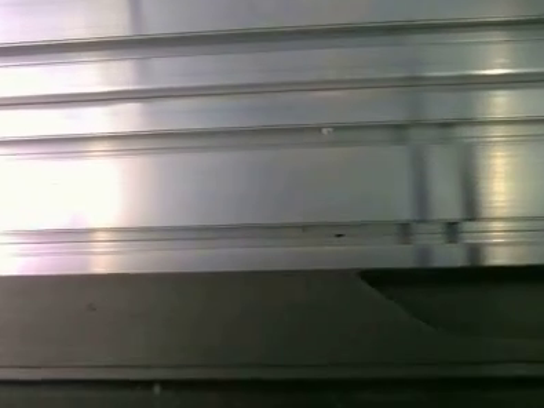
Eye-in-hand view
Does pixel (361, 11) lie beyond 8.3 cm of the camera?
Yes.
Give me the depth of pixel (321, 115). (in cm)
It's roughly 20.5 cm from the lens.
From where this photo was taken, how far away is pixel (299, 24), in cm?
Pixel (299, 24) sits about 20.4 cm away.
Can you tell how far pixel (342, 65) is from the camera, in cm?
Somewhere near 20.4 cm.
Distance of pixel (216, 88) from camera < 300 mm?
Yes.
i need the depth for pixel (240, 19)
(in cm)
That's 20.5 cm.
